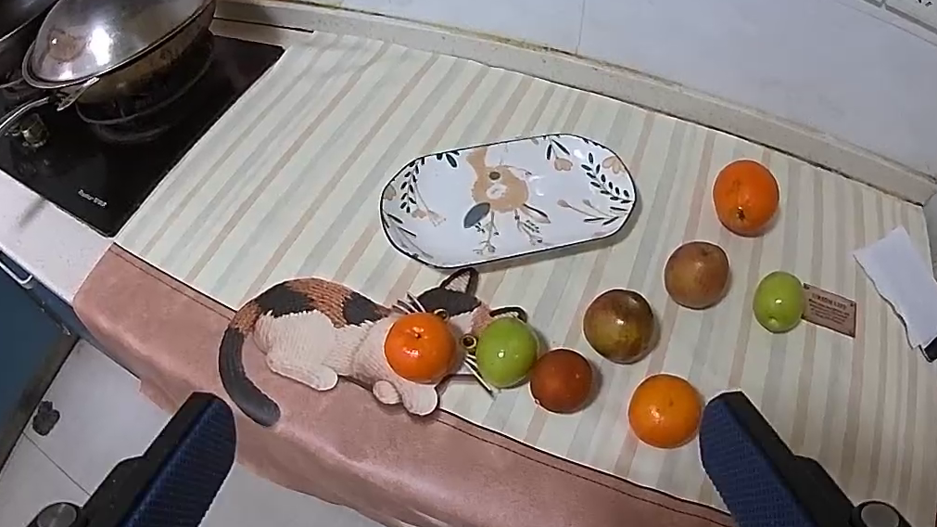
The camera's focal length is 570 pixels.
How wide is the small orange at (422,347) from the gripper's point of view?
6.5 centimeters

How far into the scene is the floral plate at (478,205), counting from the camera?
62.6 centimeters

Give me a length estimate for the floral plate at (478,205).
28.0 centimeters

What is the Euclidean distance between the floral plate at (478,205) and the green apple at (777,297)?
33.2 centimeters

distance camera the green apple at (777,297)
50.0 centimeters

